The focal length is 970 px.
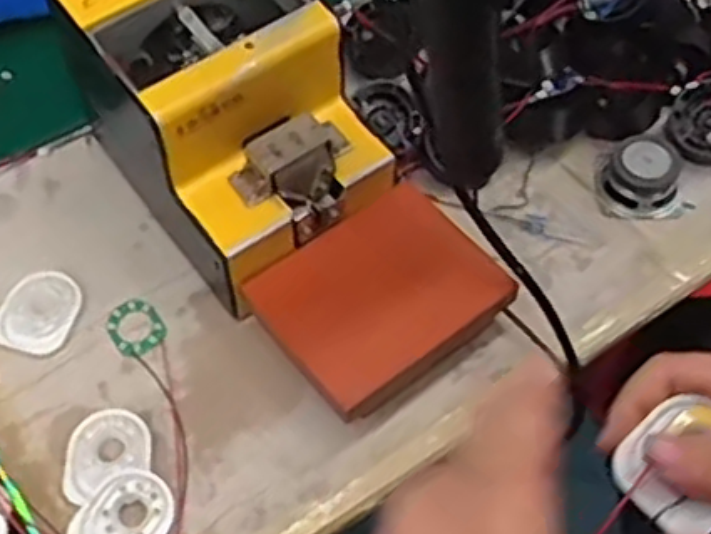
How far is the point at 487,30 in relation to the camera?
44.0cm

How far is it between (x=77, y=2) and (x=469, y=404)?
12.78 inches

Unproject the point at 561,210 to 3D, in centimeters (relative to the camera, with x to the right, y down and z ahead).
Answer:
(13.7, -3.8, 64.7)

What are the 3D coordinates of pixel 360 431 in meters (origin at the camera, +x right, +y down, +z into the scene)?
(0.003, 0.096, 0.569)

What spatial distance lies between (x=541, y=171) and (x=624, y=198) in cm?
5.9

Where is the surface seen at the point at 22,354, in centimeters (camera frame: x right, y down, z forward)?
(-20.6, 5.4, 60.2)

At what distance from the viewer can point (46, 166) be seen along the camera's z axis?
0.675m

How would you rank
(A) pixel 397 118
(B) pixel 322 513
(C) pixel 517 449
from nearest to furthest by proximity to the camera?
(C) pixel 517 449
(B) pixel 322 513
(A) pixel 397 118

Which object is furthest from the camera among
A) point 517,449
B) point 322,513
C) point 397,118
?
point 397,118

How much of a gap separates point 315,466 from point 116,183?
9.82 inches

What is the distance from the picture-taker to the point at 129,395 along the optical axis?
1.934 feet

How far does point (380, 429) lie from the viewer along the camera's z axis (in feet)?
1.865

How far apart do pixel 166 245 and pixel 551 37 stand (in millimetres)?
294

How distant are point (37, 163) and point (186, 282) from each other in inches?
5.73

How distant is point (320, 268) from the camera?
580 mm

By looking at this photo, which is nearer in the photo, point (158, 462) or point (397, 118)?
point (158, 462)

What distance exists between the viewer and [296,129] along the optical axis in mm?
564

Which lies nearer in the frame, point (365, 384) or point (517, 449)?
point (517, 449)

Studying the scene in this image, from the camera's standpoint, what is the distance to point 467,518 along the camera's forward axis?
1.110 feet

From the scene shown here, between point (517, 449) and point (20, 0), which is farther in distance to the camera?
point (20, 0)

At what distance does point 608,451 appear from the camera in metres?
0.423

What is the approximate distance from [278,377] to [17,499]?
0.162 metres

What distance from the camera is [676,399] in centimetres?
41.7
